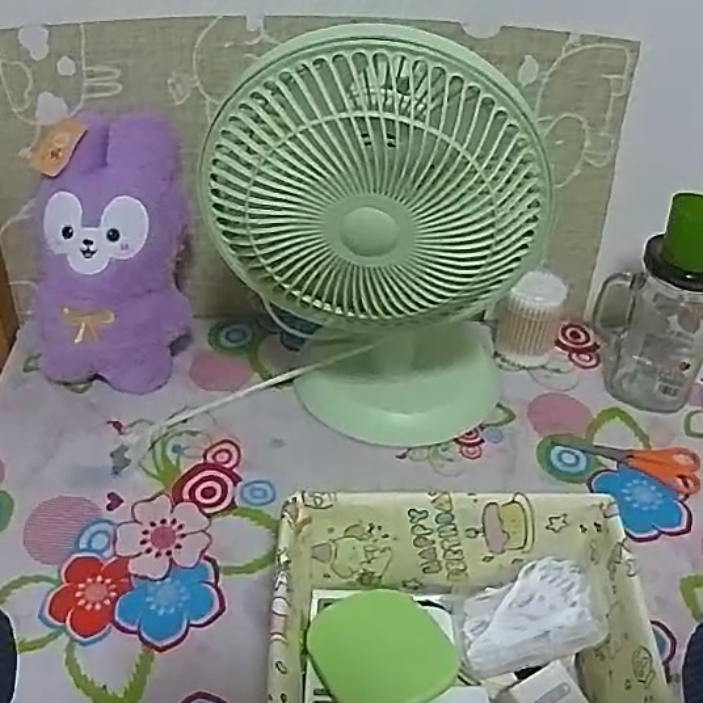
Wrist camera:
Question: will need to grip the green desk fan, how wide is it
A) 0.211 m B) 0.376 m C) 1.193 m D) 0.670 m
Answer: A

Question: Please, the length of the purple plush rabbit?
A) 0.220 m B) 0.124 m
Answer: A

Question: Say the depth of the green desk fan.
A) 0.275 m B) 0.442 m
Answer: B

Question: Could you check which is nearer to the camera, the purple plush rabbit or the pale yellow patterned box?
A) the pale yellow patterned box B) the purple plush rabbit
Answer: A

